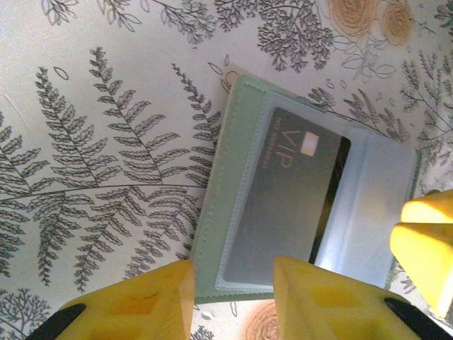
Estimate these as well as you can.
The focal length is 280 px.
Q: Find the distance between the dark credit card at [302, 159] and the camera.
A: 0.143m
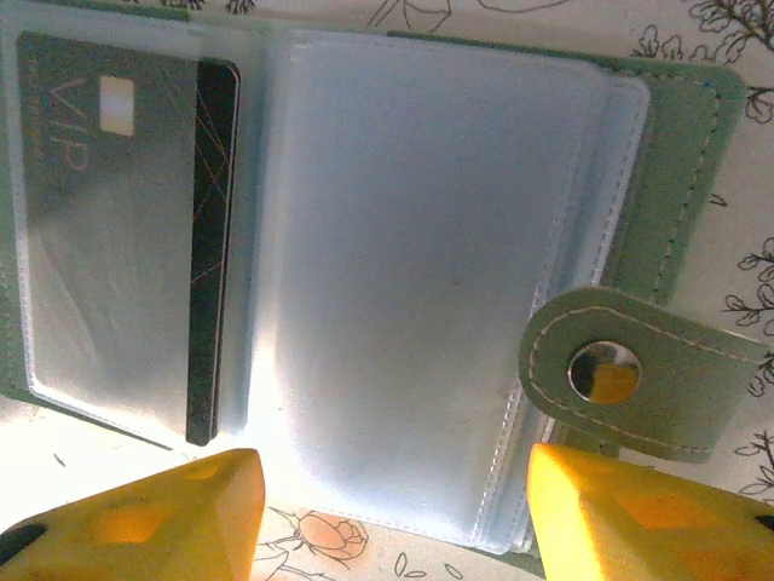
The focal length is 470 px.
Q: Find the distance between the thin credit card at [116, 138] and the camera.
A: 0.102m
